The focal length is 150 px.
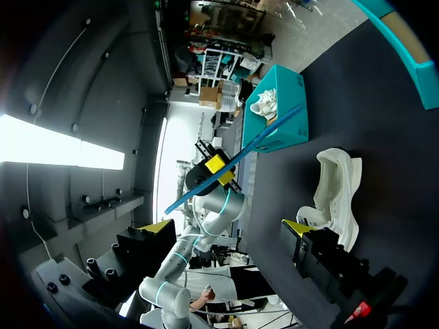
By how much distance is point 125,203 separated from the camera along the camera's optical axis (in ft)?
10.401

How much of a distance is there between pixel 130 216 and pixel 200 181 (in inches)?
209.97

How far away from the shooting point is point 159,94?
4677mm

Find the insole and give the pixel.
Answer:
(240, 157)

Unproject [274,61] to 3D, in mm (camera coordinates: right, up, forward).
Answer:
(1061, 2084, 2274)

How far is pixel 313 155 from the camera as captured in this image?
1.377ft

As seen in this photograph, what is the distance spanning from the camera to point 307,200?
422 mm

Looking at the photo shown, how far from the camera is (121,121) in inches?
125.89

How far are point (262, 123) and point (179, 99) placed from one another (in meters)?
4.820

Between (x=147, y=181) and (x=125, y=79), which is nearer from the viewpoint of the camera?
(x=125, y=79)

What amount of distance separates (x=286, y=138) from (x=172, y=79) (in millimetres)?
4910

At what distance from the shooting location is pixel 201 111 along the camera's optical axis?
4.863 meters

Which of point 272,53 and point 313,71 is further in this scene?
point 272,53

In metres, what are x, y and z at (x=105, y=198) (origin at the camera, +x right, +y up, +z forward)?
(-2.807, -0.784, 2.717)

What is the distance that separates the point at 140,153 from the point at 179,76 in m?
2.900

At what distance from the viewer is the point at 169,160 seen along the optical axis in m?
4.708

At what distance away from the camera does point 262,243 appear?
0.671m

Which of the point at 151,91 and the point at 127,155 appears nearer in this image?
the point at 127,155
